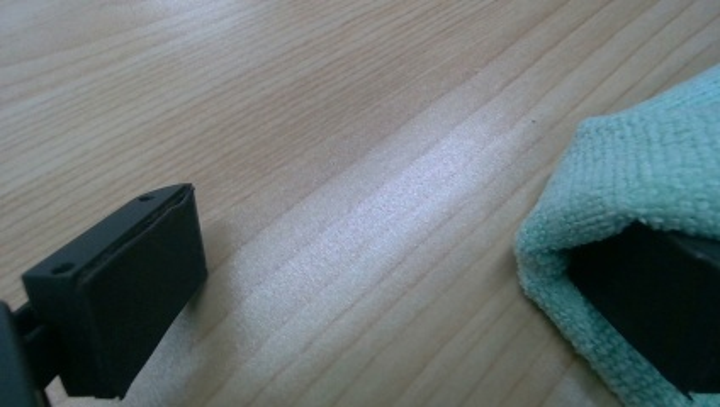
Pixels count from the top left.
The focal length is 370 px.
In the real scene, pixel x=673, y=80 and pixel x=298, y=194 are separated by 132 mm, point to point.
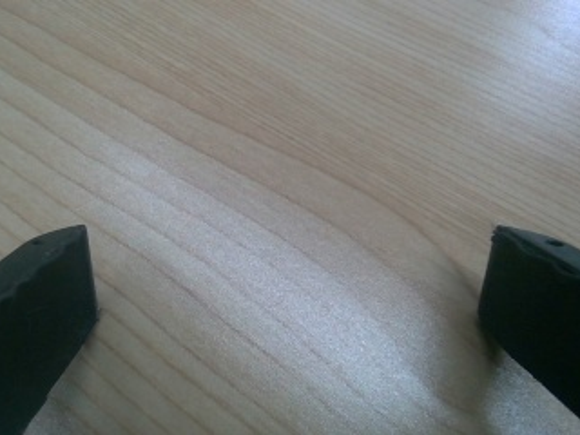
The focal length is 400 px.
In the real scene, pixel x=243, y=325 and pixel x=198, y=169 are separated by 46 mm, point to point.
